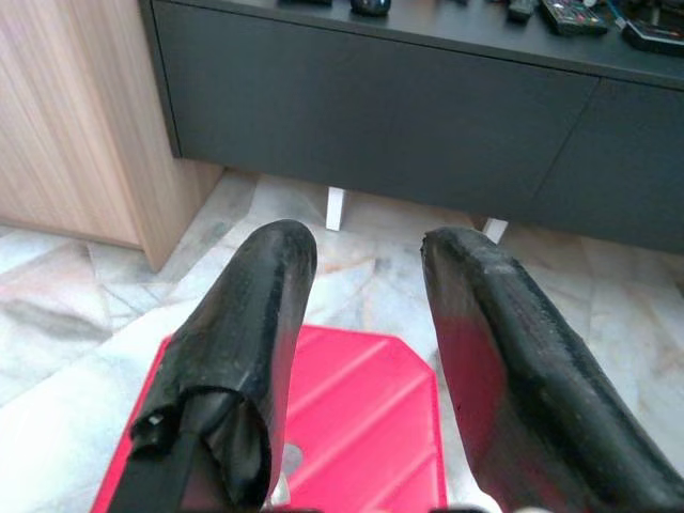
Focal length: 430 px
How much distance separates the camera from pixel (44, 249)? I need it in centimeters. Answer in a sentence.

Relative to the camera, pixel (44, 249) sits at a depth of 102.4 cm.

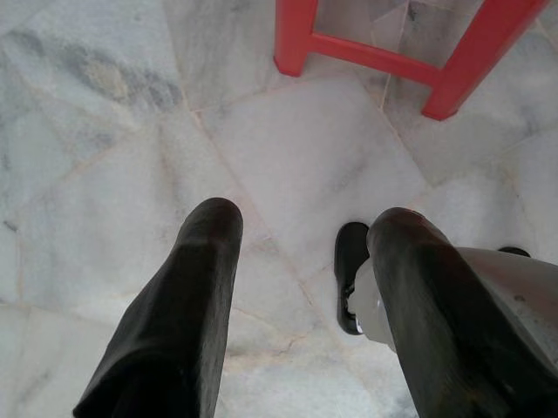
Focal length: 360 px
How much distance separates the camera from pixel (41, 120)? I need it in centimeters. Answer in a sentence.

Relative to the camera, pixel (41, 120) sits at a depth of 69.1 cm.

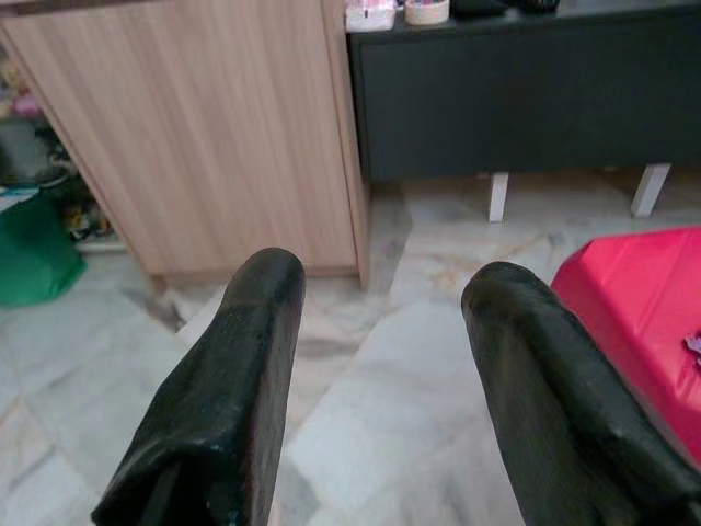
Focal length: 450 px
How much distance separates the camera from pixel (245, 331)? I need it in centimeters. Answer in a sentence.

Relative to the camera, pixel (245, 331) sits at a depth of 6.8 cm.

